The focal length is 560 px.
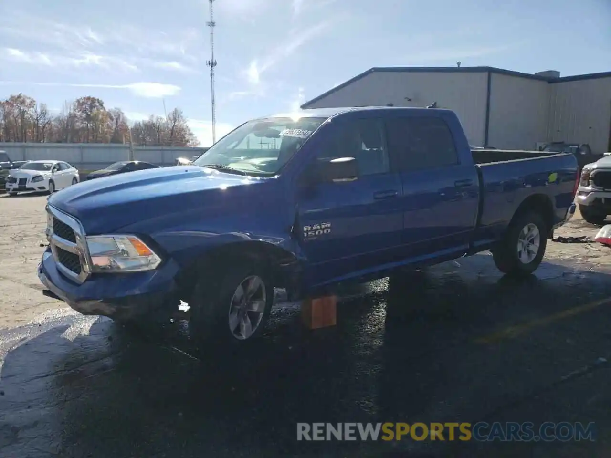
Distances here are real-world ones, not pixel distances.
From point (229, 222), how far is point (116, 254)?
0.80 metres

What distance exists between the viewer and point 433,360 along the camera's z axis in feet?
14.3

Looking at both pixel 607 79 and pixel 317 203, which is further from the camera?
pixel 607 79

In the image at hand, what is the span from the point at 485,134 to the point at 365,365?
27.9 meters

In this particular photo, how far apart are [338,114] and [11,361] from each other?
333 cm

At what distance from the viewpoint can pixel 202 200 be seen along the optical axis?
157 inches

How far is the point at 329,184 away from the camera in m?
4.64

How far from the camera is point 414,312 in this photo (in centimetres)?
564

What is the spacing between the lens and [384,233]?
510 centimetres

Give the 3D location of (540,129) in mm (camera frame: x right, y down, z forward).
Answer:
(14191, -6020, 34031)

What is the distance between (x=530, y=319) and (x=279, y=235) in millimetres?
2740

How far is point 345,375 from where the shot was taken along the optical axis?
4074mm

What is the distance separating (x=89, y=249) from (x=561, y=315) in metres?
4.43

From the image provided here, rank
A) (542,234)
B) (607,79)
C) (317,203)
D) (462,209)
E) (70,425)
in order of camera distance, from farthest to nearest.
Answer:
(607,79), (542,234), (462,209), (317,203), (70,425)

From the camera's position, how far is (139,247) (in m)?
3.72

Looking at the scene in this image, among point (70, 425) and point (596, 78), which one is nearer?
point (70, 425)

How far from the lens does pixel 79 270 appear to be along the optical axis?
389cm

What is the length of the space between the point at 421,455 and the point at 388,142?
3.04 metres

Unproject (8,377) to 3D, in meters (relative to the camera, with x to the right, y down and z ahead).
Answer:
(-2.11, 1.05, 3.99)

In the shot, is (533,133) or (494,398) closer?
(494,398)

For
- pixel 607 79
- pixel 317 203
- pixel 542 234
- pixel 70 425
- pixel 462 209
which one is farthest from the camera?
pixel 607 79

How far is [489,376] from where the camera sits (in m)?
4.06

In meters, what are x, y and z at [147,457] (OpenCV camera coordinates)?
(-0.83, 1.20, 2.96)
